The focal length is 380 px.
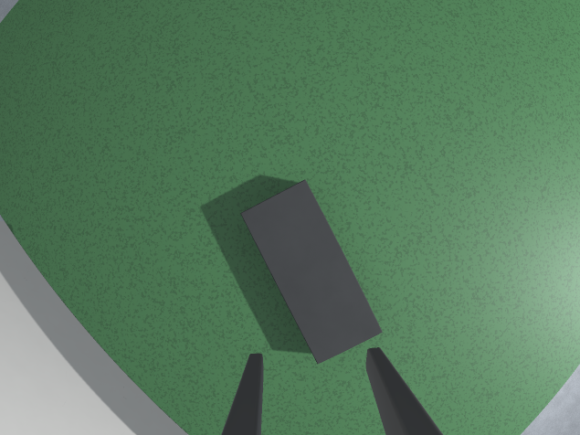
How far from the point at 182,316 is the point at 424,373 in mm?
279

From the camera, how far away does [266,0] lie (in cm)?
41.6

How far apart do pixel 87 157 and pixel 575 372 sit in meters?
1.659

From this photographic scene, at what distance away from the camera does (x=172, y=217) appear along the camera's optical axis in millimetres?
409

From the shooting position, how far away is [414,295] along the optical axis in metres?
0.390

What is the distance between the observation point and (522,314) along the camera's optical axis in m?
0.380

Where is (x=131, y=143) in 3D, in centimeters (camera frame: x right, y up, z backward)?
(-18.6, 8.7, -41.6)

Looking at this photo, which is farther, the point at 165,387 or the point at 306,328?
the point at 165,387

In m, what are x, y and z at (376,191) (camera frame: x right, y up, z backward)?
(0.092, 0.028, -0.397)

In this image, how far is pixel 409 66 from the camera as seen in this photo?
402 millimetres

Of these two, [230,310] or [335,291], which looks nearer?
[335,291]

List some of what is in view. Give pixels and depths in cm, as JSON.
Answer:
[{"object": "box", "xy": [311, 271], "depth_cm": 36.3}]

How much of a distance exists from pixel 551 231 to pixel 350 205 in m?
0.252

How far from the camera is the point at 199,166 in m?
0.410

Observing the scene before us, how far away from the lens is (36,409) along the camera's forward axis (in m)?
0.489

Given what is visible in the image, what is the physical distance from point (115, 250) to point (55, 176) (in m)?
0.133

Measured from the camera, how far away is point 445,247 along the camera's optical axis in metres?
0.390
